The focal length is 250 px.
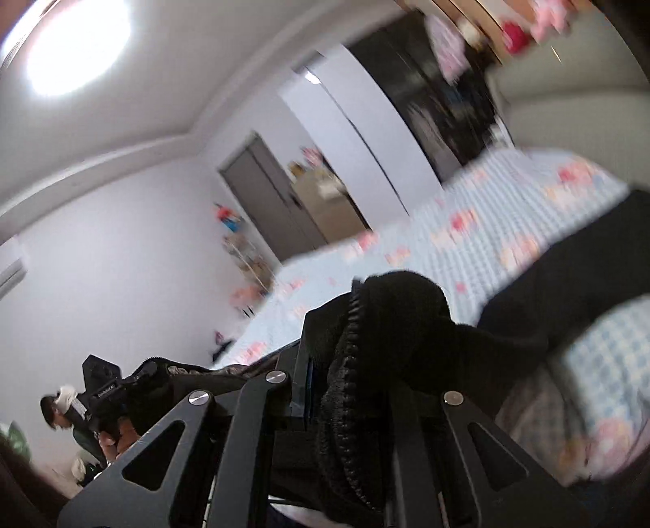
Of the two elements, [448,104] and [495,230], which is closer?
[495,230]

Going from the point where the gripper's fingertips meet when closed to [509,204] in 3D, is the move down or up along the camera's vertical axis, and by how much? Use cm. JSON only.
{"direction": "up", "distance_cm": 24.3}

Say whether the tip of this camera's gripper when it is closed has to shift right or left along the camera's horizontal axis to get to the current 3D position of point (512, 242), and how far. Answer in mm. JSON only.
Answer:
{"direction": "right", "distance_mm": 544}

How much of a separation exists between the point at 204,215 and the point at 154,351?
1.706 metres

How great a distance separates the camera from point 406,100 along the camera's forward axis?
5.297 ft

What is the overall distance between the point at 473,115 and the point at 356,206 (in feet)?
4.528

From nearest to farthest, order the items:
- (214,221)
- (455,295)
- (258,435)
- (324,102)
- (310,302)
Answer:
(258,435), (455,295), (310,302), (324,102), (214,221)

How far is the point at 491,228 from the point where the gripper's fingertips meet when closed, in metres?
0.799

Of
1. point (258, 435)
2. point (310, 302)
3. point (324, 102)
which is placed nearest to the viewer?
point (258, 435)

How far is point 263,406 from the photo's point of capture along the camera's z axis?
0.221ft

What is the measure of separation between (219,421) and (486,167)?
4.202ft

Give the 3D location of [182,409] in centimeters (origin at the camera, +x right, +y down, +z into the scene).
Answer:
(-4.5, 4.6, 6.1)

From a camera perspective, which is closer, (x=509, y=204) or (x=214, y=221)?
(x=509, y=204)

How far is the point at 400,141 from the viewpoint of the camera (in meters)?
1.795

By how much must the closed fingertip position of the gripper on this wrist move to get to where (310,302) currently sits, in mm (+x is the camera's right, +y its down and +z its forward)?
(-58, 139, 1063)

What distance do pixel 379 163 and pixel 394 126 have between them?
1.162ft

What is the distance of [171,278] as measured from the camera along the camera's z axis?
2.249m

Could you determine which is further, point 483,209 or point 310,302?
point 310,302

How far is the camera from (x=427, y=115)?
1621mm

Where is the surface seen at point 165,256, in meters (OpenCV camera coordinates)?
(-1.667, -0.098, 2.270)

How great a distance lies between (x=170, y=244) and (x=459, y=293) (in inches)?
106.35

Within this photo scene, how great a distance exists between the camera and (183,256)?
8.000 ft

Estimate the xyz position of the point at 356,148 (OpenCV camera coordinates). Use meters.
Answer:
(0.286, -0.999, 1.946)

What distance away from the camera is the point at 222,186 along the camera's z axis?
310.5 cm

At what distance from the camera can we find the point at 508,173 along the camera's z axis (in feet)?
2.458

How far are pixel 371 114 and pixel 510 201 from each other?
150.1 centimetres

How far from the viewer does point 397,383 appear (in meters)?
0.079
